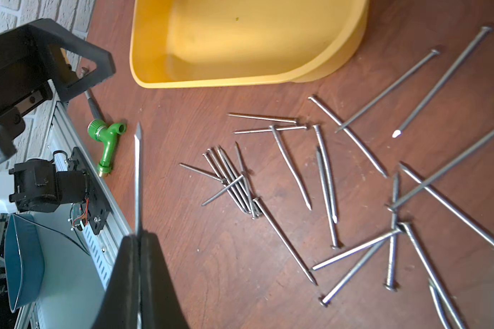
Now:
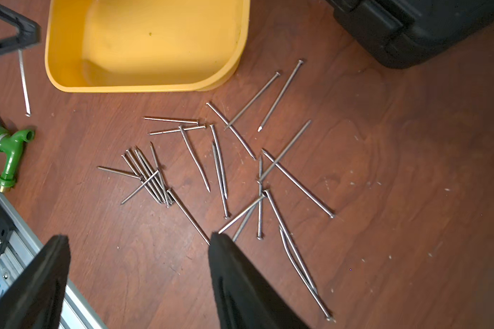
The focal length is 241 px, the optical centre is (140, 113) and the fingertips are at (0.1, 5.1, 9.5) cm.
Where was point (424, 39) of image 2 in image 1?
out of view
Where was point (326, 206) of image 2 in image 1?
out of view
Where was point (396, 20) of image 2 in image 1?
out of view
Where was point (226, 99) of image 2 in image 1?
[340, 92]
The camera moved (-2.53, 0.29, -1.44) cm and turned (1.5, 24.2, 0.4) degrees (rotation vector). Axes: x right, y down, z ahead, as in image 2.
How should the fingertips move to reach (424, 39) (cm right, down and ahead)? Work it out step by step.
Match in image 1: out of view, so can't triangulate
Depth ≈ 15.0 cm
Right of the camera ≈ 17.8 cm
Down from the camera ≈ -4.3 cm
Offset = (right, down, depth) − fingertips = (17.8, -4.3, 15.0) − (0.1, 5.1, 9.5) = (17.7, -9.4, 5.5) cm
Between the fingers? no
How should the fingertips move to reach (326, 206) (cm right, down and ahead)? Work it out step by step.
Match in image 1: out of view, so can't triangulate
Depth ≈ 21.1 cm
Right of the camera ≈ 16.4 cm
Down from the camera ≈ 7.7 cm
Offset = (right, down, depth) − fingertips = (16.4, 7.7, 21.1) − (0.1, 5.1, 9.5) = (16.3, 2.6, 11.6) cm
Between the fingers? no
